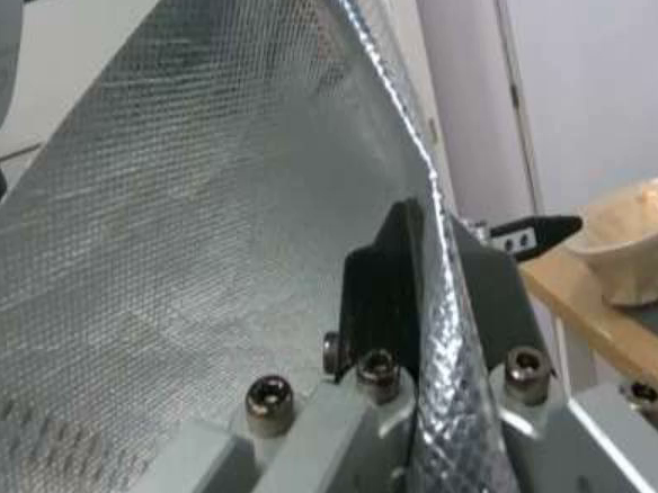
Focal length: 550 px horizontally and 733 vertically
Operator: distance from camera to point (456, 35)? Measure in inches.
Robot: The distance between the lens and point (456, 35) is 47.0in.
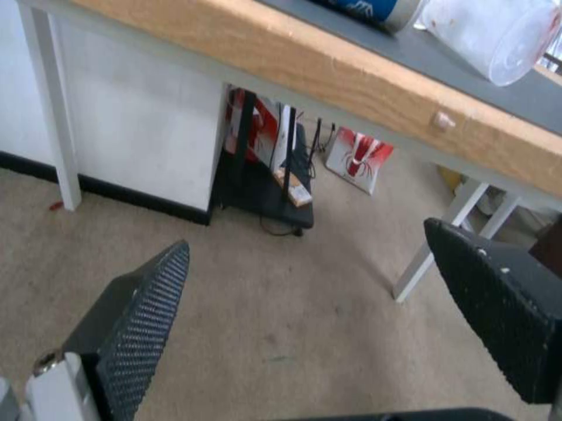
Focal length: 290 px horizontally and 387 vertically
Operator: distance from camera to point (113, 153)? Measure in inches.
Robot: The distance between the lens and point (113, 153) is 36.2in.
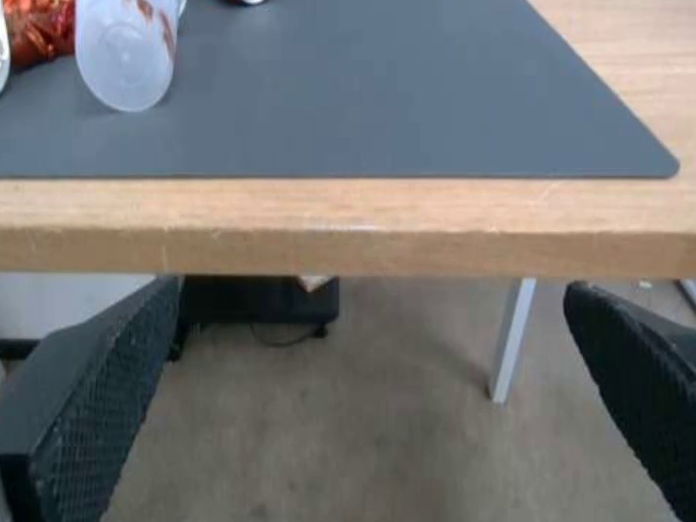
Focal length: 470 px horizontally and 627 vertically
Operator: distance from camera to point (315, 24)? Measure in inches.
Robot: The distance between the lens and point (315, 24) is 17.1in.
